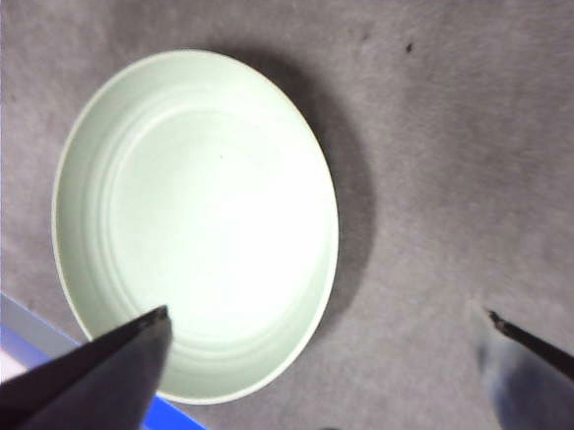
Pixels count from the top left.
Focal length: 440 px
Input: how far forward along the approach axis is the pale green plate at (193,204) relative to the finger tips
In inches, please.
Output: The pale green plate at (193,204): 5.7 inches.
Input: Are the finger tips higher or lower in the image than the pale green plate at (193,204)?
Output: The finger tips are lower in the image.
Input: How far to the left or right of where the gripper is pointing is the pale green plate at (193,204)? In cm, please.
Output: It's 7.9 centimetres to the left.
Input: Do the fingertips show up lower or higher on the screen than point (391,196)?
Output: In the image, the fingertips appear lower than point (391,196).
